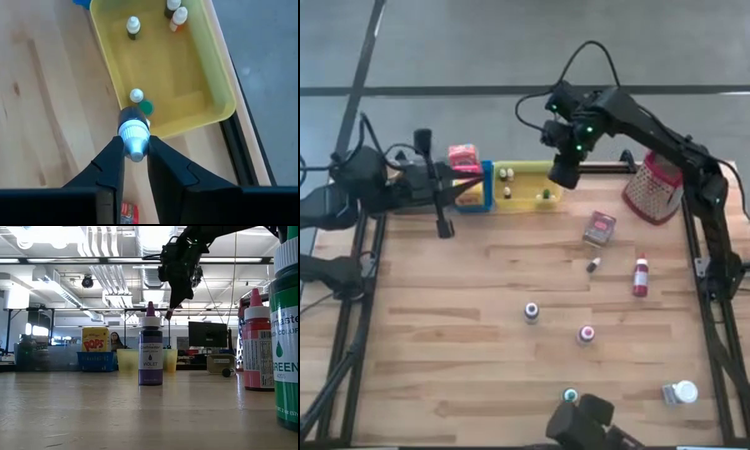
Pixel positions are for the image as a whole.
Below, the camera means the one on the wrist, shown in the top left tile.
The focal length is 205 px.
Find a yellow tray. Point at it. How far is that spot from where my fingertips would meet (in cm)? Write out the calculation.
Where the fingertips would meet: pixel (139, 148), depth ~ 10.9 cm
Yellow tray: pixel (196, 70), depth ~ 29.4 cm
Ahead = object depth - fingertip depth = 29.4 - 10.9 = 18.5 cm
Right of the fingertips ~ 10.0 cm
Down from the fingertips ~ -8.0 cm
Distance = sqrt(ahead**2 + right**2 + down**2) = sqrt(18.5**2 + 10.0**2 + (-8.0)**2) = 22.5 cm
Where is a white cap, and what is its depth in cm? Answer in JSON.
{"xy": [134, 133], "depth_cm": 10.3}
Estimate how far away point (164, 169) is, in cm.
7.8
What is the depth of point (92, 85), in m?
0.31
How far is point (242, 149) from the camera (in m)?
0.27
